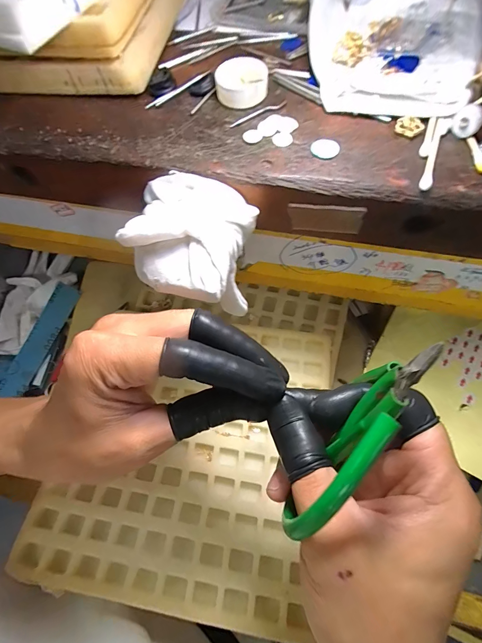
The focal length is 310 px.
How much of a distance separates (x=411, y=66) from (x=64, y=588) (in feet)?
1.49

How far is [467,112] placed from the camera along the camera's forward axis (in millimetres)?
167

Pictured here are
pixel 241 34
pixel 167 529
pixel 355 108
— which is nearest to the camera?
pixel 355 108

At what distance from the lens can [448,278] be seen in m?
0.24

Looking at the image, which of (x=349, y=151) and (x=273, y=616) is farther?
(x=273, y=616)

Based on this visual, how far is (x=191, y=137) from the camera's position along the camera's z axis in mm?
187

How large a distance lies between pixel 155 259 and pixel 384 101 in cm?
16.6

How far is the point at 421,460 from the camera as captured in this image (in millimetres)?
132

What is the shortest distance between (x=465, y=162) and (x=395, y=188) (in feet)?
0.14

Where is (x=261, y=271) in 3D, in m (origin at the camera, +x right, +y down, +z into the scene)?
(0.019, -0.046, 0.286)

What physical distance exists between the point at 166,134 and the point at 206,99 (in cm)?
4.0

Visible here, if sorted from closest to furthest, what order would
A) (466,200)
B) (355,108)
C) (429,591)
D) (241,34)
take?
(429,591) → (466,200) → (355,108) → (241,34)

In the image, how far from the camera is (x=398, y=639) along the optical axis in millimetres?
111

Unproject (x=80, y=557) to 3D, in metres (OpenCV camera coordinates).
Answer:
(-0.134, 0.197, 0.255)

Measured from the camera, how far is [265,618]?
0.24m

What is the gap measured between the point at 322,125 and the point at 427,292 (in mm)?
162

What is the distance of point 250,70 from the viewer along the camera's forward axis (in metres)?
0.19

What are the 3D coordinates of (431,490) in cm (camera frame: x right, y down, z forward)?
(7.8, 7.0, 12.6)

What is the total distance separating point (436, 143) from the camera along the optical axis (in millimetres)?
173

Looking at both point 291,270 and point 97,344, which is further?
point 291,270

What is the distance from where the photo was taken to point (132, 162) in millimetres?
182

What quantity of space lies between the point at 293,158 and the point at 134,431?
0.560 feet

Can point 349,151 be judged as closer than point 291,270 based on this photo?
Yes
